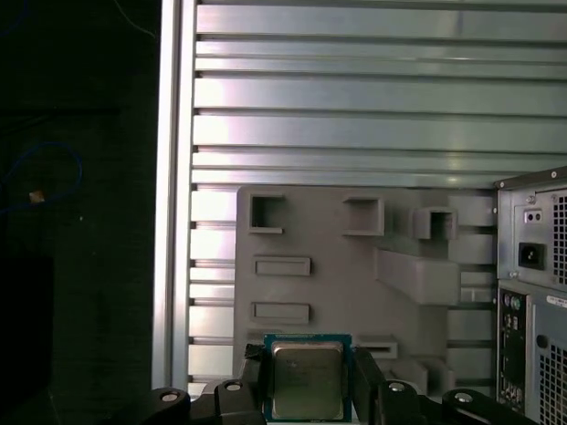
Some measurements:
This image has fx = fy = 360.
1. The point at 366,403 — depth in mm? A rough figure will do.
About 112 mm from the camera.
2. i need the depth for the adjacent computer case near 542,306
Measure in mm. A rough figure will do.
I'd estimate 297 mm.
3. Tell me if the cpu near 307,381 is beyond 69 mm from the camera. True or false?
True
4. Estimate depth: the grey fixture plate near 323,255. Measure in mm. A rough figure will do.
It's about 366 mm away.
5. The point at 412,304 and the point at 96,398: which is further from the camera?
I think the point at 96,398.
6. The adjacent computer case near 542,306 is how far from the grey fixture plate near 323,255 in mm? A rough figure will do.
That's roughly 194 mm.
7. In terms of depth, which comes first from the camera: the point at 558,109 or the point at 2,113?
The point at 558,109 is the nearer one.
